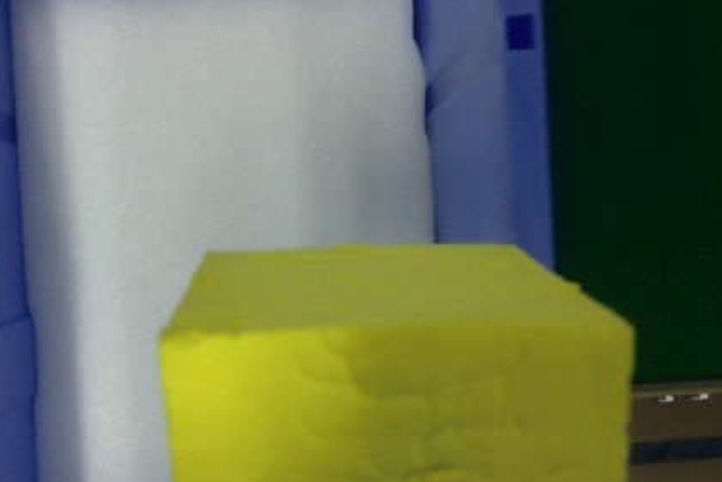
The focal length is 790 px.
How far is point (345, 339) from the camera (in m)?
0.092
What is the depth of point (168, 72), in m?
0.328
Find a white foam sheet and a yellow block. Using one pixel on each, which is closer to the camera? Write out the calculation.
White foam sheet: pixel (202, 113), depth ≈ 32.8 cm
Yellow block: pixel (398, 417), depth ≈ 9.4 cm
Compare the depths: 9.4 < 32.8
Closer: yellow block
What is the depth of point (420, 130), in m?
0.330
